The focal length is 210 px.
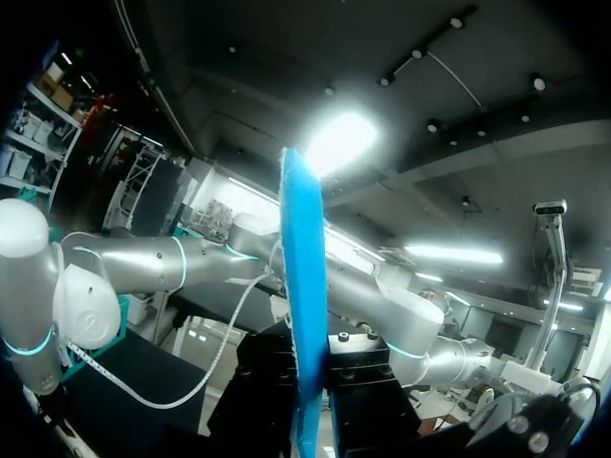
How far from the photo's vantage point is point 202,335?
4.105ft

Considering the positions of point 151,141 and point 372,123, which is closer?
point 372,123

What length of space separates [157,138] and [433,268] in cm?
770.5

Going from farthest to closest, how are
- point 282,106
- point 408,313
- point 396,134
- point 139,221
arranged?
point 282,106
point 396,134
point 139,221
point 408,313

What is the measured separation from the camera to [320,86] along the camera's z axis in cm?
207.2

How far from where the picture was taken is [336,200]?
446.3cm

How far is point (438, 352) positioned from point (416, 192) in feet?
10.517

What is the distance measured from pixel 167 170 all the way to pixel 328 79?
1909mm

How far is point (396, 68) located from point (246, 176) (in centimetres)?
393.3

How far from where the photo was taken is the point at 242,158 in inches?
185.10

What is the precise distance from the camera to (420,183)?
2960 millimetres

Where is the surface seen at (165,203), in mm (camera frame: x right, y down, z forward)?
(-1240, -223, 1571)

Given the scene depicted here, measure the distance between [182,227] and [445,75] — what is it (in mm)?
2822

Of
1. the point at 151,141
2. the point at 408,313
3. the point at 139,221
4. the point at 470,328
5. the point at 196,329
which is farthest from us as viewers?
the point at 470,328

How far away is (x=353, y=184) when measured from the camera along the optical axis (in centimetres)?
385.3

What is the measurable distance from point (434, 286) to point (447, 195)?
137.92 inches

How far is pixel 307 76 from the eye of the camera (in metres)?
1.989

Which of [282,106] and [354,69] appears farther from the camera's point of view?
[282,106]

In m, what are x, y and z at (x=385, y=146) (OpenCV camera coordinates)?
(1.075, -1.116, 2.577)

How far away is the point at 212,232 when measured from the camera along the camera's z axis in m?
4.453

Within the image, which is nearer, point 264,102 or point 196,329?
point 196,329

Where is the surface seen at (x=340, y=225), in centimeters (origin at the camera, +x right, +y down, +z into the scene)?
(84.8, -7.3, 509.7)

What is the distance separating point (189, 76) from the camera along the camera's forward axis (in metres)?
2.409
